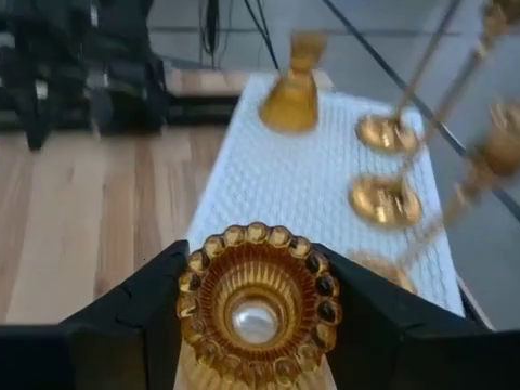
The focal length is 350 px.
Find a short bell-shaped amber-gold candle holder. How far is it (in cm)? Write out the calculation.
Position in the image: (255, 307)
Edges: (178, 306), (339, 306)
Span in the image = 339 − 178 = 161 px
Physical span ≈ 3.7 cm
Distance from the camera = focal length × physical span ÷ span in the image = 350 × 3.7 ÷ 161 = 8.0 cm
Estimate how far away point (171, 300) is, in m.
0.079
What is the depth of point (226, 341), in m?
0.080
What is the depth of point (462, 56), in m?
2.924
